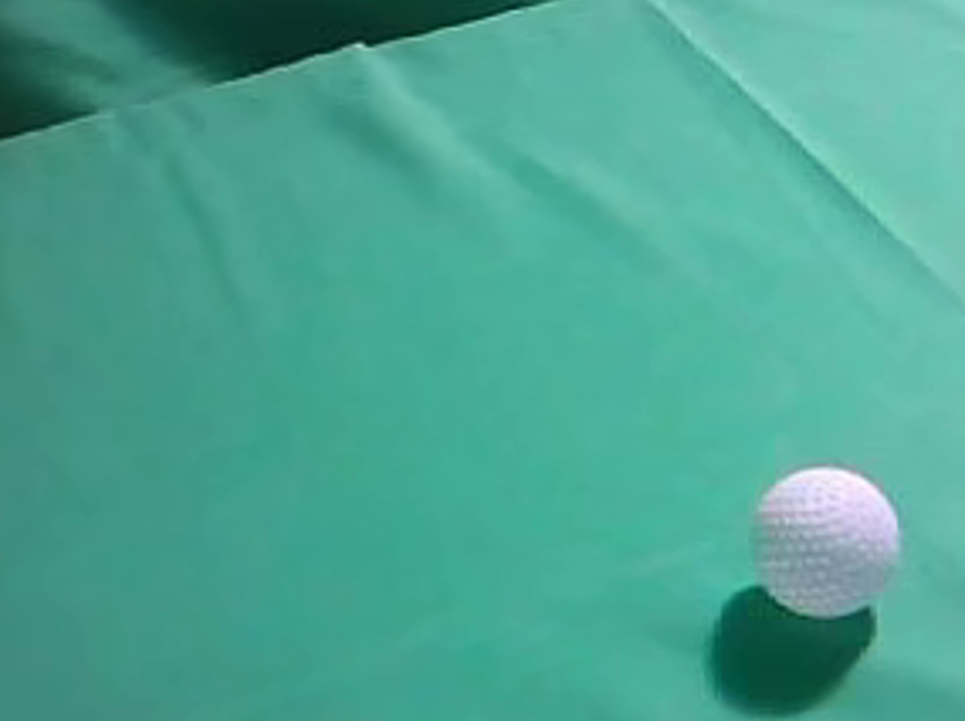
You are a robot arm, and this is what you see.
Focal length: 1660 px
Which vertical edge of the picture, left or right, is nearest to the white dimpled ball? Answer in JSON.
Answer:
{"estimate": "right"}
To bring the green table cloth seen at <252, 468> to the middle of the view, should the viewport pan right or left? Answer in JSON.
Answer:
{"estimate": "left"}
